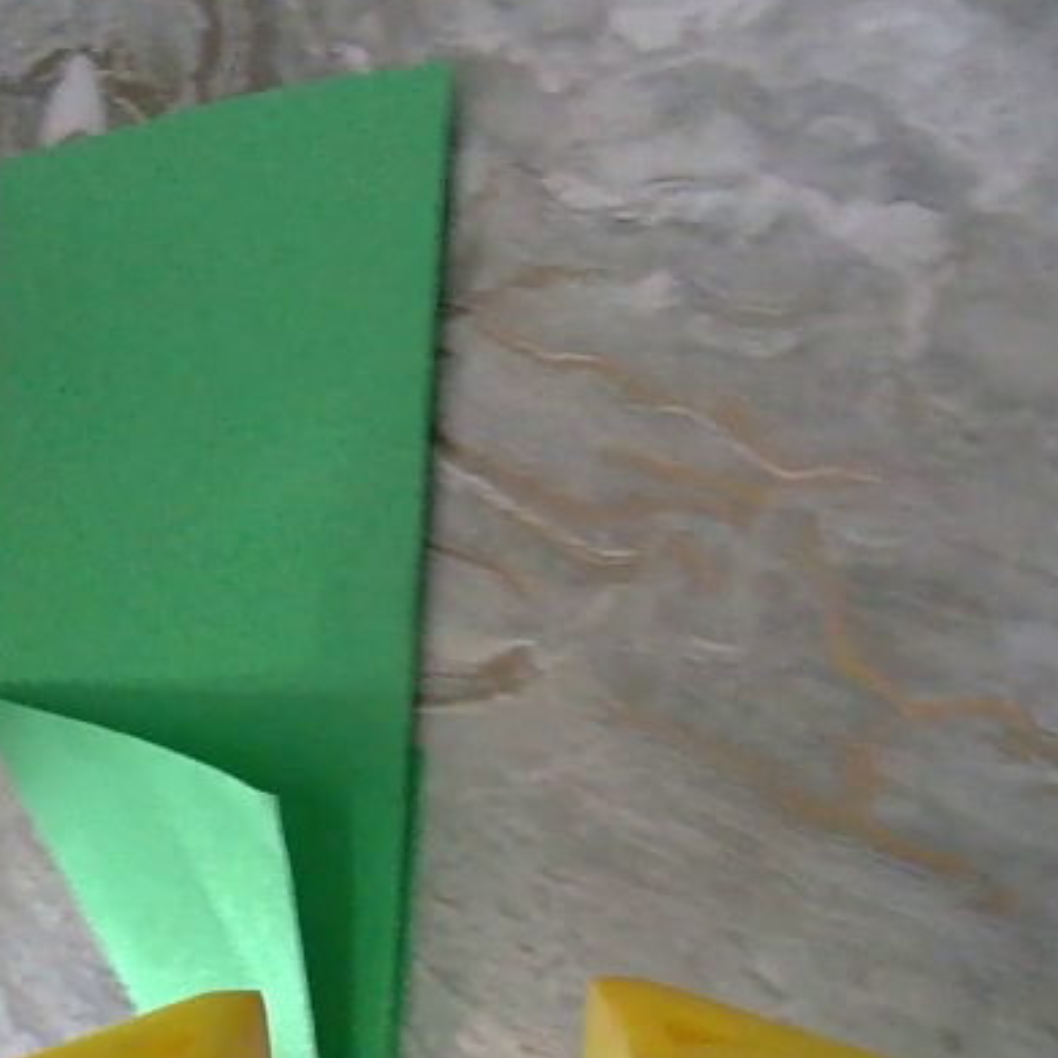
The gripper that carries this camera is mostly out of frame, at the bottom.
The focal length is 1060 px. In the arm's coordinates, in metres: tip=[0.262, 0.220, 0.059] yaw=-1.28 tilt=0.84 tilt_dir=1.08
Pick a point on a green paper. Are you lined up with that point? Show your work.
Green paper: at (210, 351)
Where the gripper would land, going straight down: (656, 957)
Error right in the picture ≈ -0.072 m
Error up in the picture ≈ 0.092 m
Picture right, in the arm's axes = (cos(yaw), sin(yaw)) = (cos(-1.28), sin(-1.28)) = (0.287, -0.958)
Picture up, in the arm's axes = (-sin(yaw), cos(yaw)) = (0.958, 0.287)
Move = error right · picture right + error up · picture up = -0.072 · (0.287, -0.958) + 0.092 · (0.958, 0.287) = (0.067, 0.095) m
Target = tip + move = (0.262, 0.220) + (0.067, 0.095) = (0.329, 0.315) m
Distance to move = √(0.067² + 0.095²) = 0.116 m
Lined up (within 0.02 m)? 0.116 ≥ 0.02, so no
